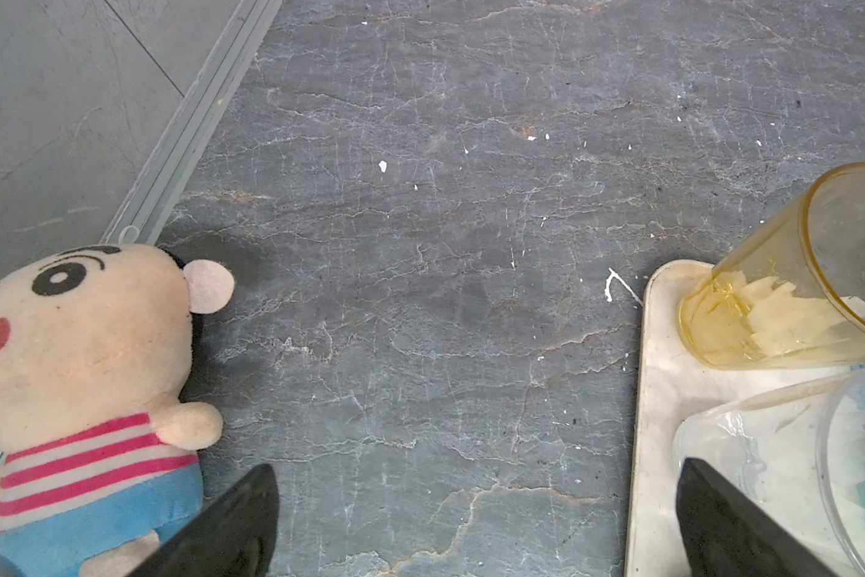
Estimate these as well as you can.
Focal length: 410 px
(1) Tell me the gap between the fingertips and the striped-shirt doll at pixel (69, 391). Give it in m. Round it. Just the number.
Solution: 0.23
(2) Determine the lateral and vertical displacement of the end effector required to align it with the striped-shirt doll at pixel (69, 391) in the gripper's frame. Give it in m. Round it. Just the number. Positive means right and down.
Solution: [-0.20, 0.06]
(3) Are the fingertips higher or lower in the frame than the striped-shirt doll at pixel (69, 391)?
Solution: lower
